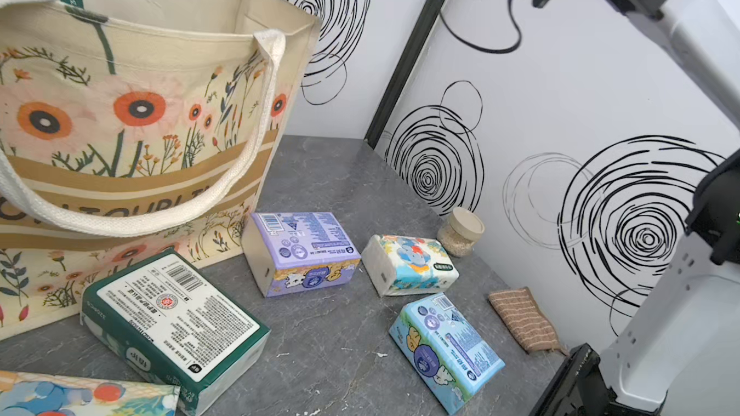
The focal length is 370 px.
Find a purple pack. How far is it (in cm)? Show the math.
Location: (298, 246)
Opposite edges: (246, 257), (350, 240)
Apparent size = sqrt((350 - 246)^2 + (257 - 240)^2) = 105 px
Actual size: about 14.3 cm
Depth = focal length * actual size / apparent size = 370 * 14.3 / 105 = 50.4 cm
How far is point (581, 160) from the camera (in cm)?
74.2
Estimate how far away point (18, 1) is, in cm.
16.8
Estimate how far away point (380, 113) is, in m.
1.021
